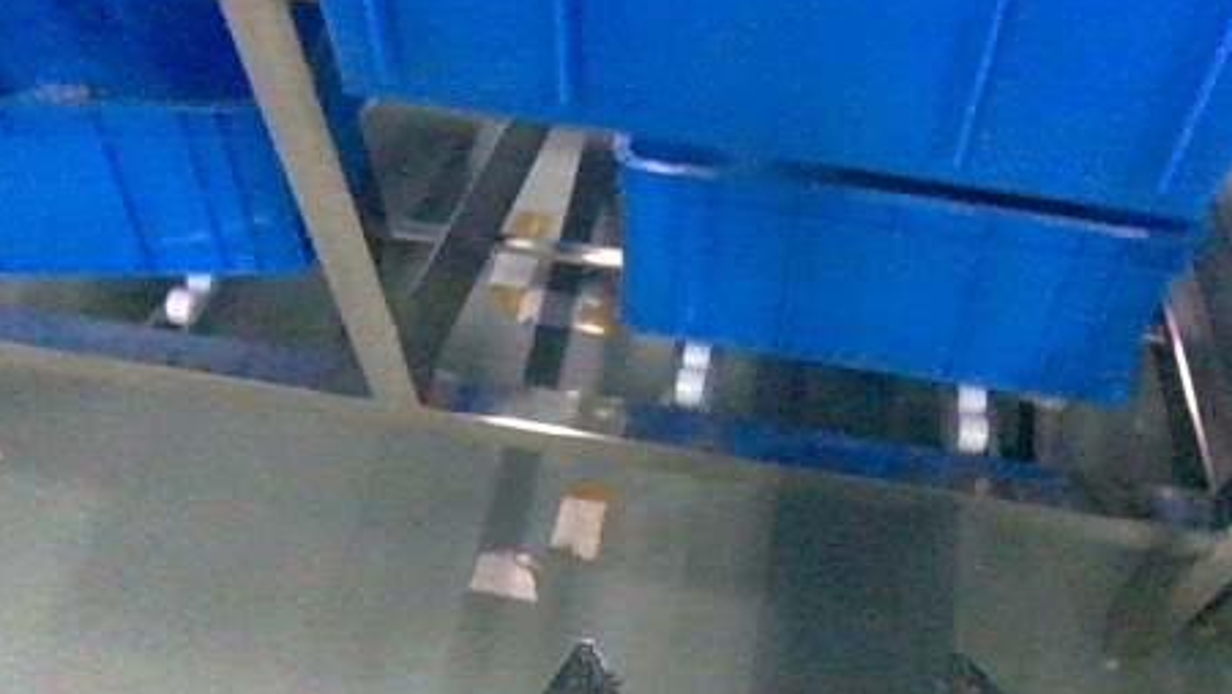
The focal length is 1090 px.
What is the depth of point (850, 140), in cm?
37.2
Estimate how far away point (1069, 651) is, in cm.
104.2
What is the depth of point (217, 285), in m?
0.958
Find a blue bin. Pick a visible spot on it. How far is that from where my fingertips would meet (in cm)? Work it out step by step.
Where the fingertips would meet: at (764, 682), depth ≈ 10.1 cm
Blue bin: at (905, 277), depth ≈ 82.6 cm
Forward = object depth - fingertip depth = 82.6 - 10.1 = 72.5 cm
Right of the fingertips ≈ 17.1 cm
Down from the fingertips ≈ -14.3 cm
Distance = √(forward² + right² + down²) = √(72.5² + 17.1² + (-14.3)²) = 75.8 cm
